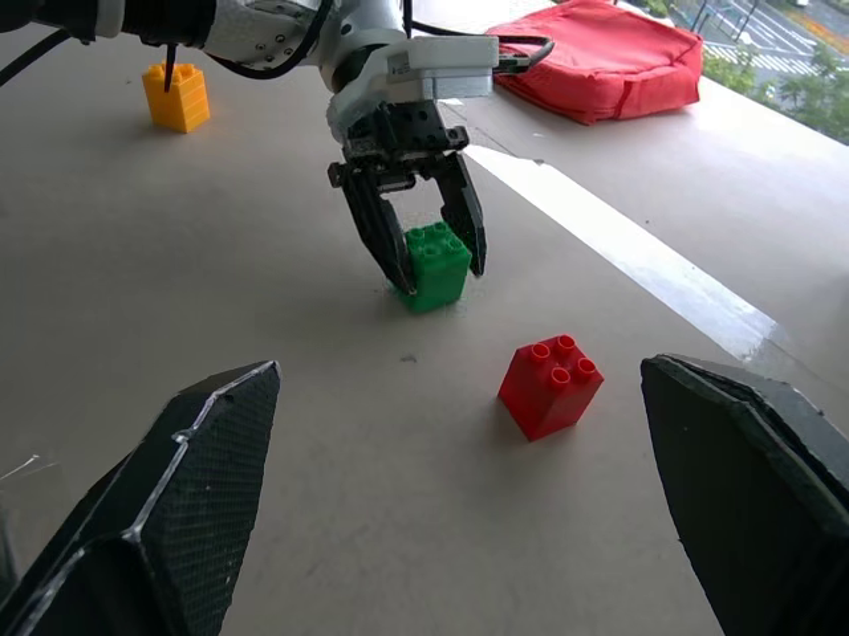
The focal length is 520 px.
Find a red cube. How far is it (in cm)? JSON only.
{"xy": [549, 384], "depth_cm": 23.3}
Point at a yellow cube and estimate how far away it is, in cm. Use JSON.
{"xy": [181, 109], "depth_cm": 38.5}
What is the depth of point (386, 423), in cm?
24.8
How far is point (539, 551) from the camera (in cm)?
21.3
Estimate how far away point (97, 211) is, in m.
0.325
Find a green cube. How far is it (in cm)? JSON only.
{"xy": [441, 257], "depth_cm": 28.4}
